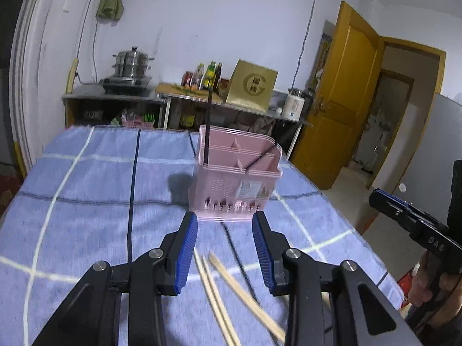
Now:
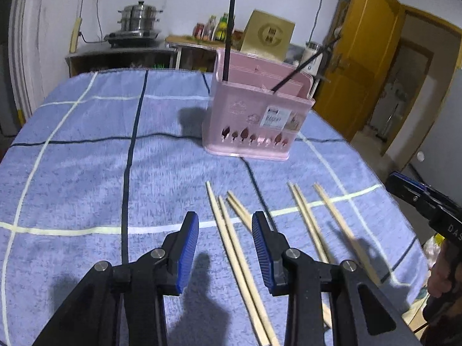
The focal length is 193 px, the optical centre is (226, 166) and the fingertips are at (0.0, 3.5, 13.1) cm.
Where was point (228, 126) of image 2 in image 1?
[209, 197]
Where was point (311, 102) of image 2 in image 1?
[280, 173]
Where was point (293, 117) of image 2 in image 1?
[264, 188]
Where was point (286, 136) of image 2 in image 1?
[259, 202]
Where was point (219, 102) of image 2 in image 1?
[201, 181]
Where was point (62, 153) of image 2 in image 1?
[70, 211]
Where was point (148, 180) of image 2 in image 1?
[146, 242]
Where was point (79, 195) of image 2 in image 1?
[91, 252]
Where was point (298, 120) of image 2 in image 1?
[268, 189]
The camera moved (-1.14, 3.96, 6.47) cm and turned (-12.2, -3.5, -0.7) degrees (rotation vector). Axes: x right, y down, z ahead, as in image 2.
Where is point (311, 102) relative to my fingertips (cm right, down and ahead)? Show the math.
Same point in image 1: (280, 173)
Lens distortion: too large to triangulate
Estimated depth ≈ 24.8 cm
Right of the camera ≈ 12.3 cm
Down from the camera ≈ -9.2 cm
From the fingertips = (right, down, depth) - fingertips = (12.3, -9.2, 24.8) - (0.0, 3.5, 13.1) = (12.3, -12.7, 11.7) cm
Between the fingers? no
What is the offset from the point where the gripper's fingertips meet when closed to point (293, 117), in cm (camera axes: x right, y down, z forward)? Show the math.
Same point in image 1: (264, 188)
Lens distortion: too large to triangulate
Estimated depth ≈ 26.4 cm
Right of the camera ≈ 9.9 cm
Down from the camera ≈ -7.2 cm
From the fingertips = (right, down, depth) - fingertips = (9.9, -7.2, 26.4) - (0.0, 3.5, 13.1) = (9.9, -10.7, 13.3) cm
Between the fingers? no
